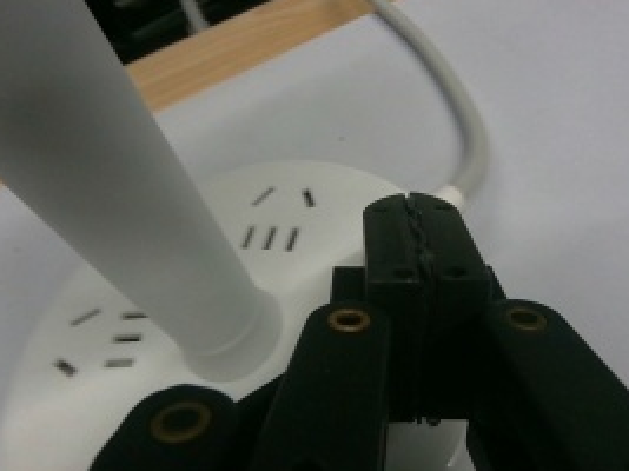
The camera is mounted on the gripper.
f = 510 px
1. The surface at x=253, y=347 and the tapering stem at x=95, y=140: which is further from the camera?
The surface at x=253, y=347
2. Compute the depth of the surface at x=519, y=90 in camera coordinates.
Around 18.7 cm
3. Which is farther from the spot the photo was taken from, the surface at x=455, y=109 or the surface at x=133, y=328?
The surface at x=455, y=109
